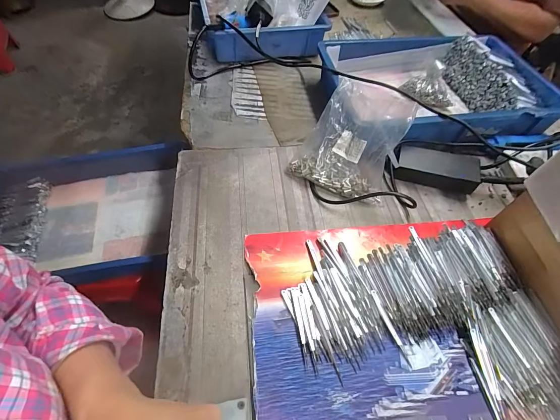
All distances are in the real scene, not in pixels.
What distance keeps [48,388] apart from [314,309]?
0.871 feet

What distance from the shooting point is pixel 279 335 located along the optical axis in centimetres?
35.7

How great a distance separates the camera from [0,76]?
1445 millimetres

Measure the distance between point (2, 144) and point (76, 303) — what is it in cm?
161.5

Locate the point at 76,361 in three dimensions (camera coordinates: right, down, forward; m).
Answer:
(-0.177, 0.131, 0.251)

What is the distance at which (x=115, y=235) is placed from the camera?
59.0cm

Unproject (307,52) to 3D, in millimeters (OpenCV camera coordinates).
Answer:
(68, -388, 714)

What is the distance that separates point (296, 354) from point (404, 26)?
0.963 m

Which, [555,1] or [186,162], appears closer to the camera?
[186,162]

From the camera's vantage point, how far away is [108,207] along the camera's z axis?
0.626 meters

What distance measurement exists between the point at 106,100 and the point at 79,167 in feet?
3.243

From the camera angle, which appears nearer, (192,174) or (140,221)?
(192,174)

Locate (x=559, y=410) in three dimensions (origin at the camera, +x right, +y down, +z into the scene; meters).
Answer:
(0.311, 0.223, 0.322)

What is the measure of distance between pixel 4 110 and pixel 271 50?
1474mm

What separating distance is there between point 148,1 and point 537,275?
238.7cm

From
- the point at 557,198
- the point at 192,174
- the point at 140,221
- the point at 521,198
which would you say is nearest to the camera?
the point at 557,198

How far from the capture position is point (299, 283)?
1.271ft

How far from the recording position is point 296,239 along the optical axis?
43.4 cm

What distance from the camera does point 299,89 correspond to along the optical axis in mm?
647

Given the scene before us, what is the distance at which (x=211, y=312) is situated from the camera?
0.369 m

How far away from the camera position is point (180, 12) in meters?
1.809

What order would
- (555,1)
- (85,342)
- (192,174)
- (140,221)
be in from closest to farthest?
(85,342) < (192,174) < (140,221) < (555,1)

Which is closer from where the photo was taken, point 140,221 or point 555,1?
point 140,221
